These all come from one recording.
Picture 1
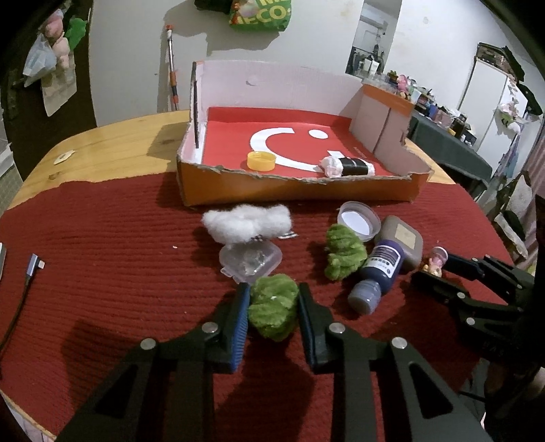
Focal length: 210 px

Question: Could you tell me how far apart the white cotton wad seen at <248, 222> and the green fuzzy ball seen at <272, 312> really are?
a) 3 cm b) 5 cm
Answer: b

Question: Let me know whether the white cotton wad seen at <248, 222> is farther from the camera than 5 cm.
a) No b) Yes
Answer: b

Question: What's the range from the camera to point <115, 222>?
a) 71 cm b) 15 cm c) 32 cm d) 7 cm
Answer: b

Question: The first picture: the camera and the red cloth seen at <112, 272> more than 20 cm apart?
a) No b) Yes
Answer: a

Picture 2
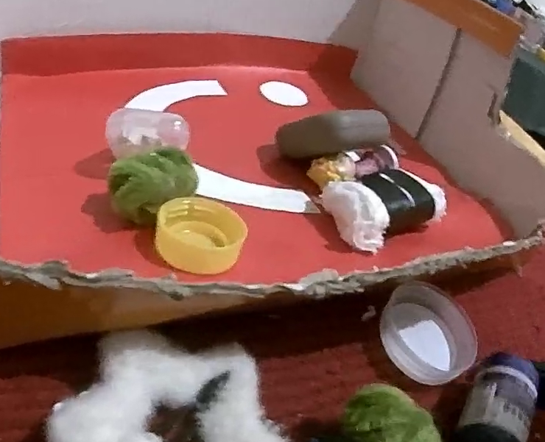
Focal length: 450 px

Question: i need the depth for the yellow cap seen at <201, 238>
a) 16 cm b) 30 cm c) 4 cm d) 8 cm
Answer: a

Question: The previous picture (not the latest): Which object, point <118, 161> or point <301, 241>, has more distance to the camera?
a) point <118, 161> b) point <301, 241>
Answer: a

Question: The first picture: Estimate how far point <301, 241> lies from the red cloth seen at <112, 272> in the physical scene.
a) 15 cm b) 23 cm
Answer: a

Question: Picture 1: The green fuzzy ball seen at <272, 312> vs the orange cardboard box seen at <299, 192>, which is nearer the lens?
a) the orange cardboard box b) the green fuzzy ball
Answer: b

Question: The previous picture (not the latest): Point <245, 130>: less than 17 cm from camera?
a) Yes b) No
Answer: b

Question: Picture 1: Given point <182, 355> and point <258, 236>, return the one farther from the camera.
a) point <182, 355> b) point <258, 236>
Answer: b

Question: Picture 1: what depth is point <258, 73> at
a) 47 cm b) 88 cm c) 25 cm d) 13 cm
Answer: c

